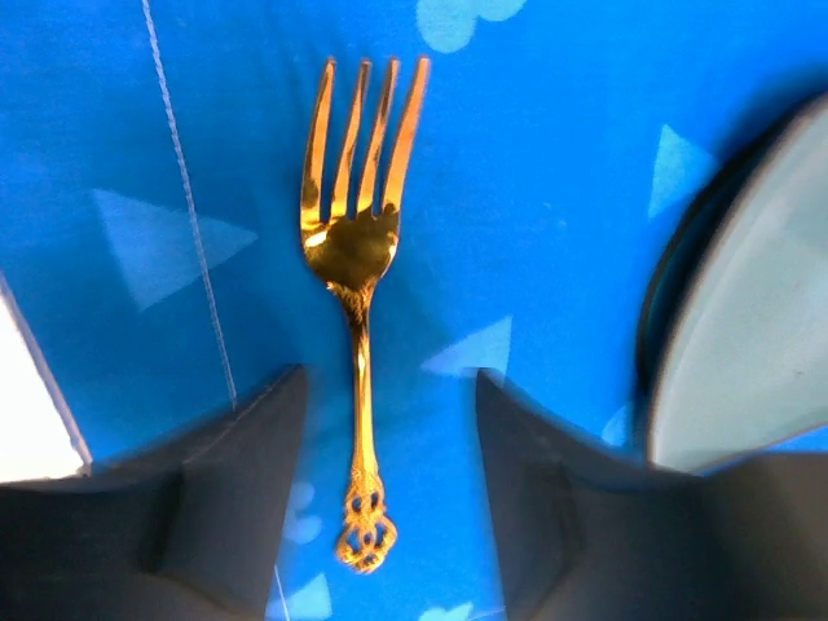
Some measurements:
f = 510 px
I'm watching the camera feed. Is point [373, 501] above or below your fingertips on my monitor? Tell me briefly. Point [373, 501] appears below the fingertips in the photo.
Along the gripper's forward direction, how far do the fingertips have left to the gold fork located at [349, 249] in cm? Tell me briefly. 2 cm or so.
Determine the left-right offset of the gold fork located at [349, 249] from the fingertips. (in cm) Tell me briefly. 1 cm left.
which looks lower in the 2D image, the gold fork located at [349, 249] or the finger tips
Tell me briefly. In the 2D image, the finger tips appear lower than the gold fork located at [349, 249].
